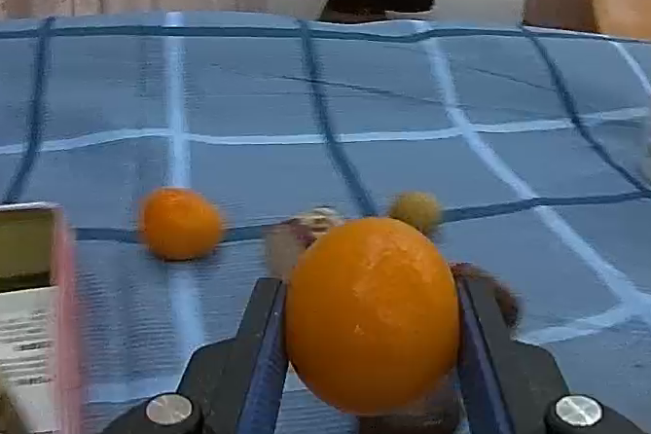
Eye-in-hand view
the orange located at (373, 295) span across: 32 mm
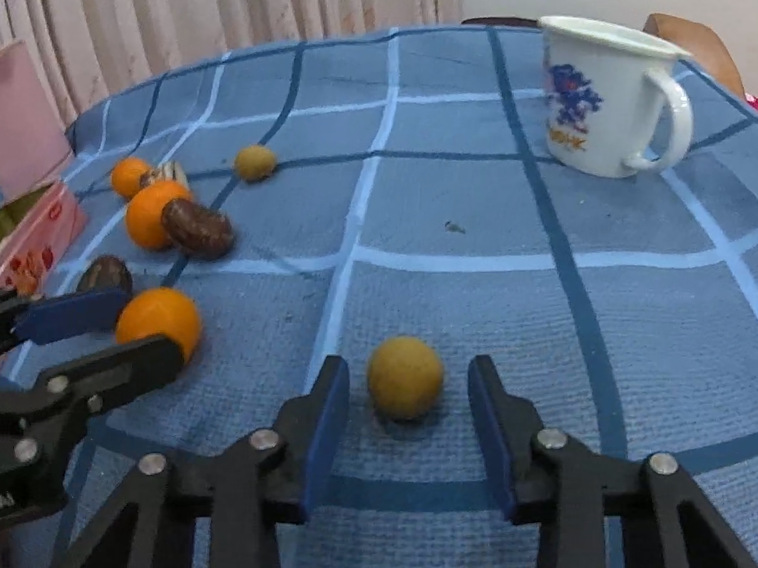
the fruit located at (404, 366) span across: 24 mm
